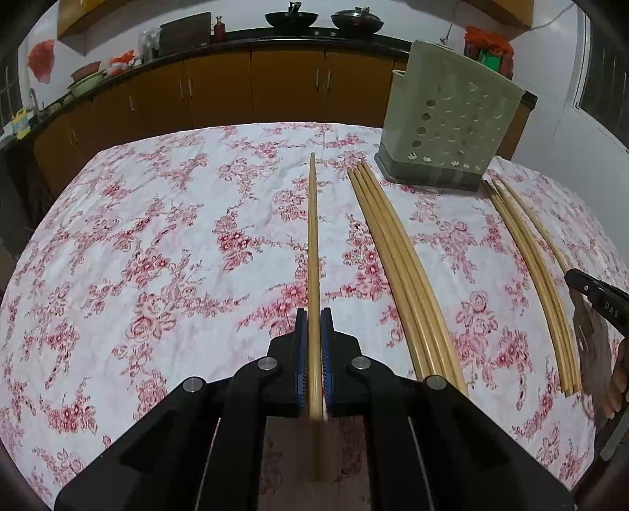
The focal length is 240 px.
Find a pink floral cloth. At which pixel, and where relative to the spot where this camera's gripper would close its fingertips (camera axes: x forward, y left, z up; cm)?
(157,235), offset (3.4, 12.5, 5.0)

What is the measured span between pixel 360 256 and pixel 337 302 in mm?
40

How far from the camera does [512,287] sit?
0.498ft

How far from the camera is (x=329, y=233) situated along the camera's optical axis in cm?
17.6

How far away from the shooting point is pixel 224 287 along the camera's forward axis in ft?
0.464

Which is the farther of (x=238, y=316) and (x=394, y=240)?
(x=394, y=240)

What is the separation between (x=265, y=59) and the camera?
3.047 ft

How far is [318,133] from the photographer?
0.287 m

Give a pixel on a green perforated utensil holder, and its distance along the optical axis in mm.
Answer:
[448, 117], 168 mm

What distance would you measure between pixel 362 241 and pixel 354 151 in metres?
0.144

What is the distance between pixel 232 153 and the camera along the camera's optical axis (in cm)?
24.6

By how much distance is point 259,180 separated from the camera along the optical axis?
21.4 cm

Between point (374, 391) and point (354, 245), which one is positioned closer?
point (374, 391)

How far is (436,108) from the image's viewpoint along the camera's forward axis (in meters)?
0.163

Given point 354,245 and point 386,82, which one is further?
point 386,82

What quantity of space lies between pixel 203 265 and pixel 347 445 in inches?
5.44

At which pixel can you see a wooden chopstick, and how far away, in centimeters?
(313, 235), 16.5 centimeters

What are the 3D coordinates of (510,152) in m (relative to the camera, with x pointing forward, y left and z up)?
(1.306, -1.552, 0.811)

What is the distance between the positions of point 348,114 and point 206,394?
1457mm

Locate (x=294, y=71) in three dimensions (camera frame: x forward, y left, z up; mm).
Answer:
(1001, 101, 962)
